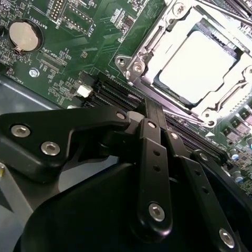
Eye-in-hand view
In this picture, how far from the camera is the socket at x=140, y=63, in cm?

15.3 centimetres

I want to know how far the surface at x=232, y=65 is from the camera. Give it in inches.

5.9 inches

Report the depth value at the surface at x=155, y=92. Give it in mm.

168 millimetres

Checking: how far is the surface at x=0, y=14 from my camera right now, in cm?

14.8 centimetres

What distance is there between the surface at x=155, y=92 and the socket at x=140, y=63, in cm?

2.7 centimetres

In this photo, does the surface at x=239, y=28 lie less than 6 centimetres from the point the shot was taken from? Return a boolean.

False

